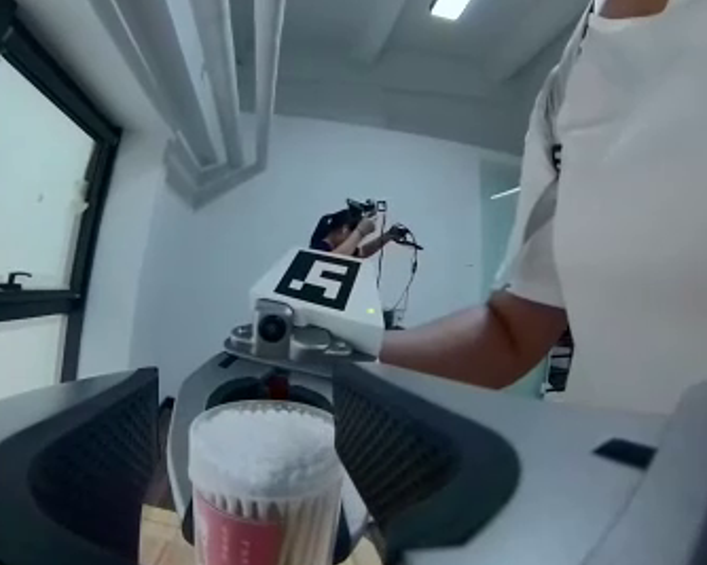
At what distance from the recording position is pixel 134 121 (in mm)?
1117

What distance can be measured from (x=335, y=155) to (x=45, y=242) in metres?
2.169

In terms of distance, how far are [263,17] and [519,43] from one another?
275.0 centimetres

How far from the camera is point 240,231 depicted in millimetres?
2279

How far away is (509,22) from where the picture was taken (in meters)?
2.227

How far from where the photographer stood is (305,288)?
22.1 cm

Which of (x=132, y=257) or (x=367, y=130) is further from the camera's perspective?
(x=367, y=130)

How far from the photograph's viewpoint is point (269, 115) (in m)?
1.548

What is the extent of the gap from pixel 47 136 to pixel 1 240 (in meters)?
0.441

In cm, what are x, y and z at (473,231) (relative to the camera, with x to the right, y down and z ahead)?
(103.7, -40.5, 282.4)

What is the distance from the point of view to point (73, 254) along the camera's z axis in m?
1.071

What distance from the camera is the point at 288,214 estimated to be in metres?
2.385

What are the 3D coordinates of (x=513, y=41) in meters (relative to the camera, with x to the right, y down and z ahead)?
(1.626, -2.043, 2.444)

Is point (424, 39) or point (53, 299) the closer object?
point (53, 299)

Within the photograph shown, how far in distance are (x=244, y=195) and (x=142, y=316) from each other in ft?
4.286

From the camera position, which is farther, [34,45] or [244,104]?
[244,104]

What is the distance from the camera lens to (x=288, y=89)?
244.0cm

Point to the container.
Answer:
[261,513]
